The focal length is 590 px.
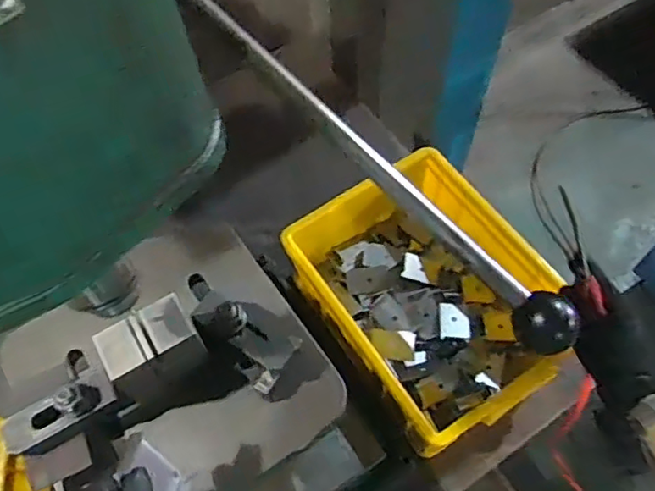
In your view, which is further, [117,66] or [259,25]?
[259,25]

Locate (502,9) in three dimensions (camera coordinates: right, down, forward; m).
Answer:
(0.343, -0.462, 1.158)

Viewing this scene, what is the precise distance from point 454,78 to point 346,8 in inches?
12.80

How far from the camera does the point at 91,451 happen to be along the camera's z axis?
0.473 m

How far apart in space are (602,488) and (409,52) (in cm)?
100.9

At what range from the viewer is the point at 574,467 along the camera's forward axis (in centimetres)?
120.1

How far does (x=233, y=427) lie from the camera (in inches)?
20.07

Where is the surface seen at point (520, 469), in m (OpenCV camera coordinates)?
(0.420, 0.488, 1.288)

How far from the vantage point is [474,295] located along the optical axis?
83.0 cm

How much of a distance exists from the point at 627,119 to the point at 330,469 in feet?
4.781

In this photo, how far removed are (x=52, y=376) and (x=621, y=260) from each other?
5.099 feet

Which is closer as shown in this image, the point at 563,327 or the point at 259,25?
the point at 563,327

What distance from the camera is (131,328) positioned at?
448 millimetres

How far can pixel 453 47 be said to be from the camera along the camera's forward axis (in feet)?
4.102

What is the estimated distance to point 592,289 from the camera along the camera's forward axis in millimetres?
592

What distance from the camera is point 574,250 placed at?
65.07 inches

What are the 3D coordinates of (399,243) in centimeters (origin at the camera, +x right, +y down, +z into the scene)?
(10.5, -0.3, 86.2)

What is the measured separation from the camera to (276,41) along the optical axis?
4.773 feet

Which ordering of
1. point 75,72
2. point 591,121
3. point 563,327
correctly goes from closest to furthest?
point 75,72 → point 563,327 → point 591,121

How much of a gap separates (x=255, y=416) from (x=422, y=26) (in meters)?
1.022

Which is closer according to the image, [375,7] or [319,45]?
[375,7]

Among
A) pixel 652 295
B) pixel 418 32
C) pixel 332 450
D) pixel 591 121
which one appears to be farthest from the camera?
pixel 591 121

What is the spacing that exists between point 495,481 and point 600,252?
749 millimetres
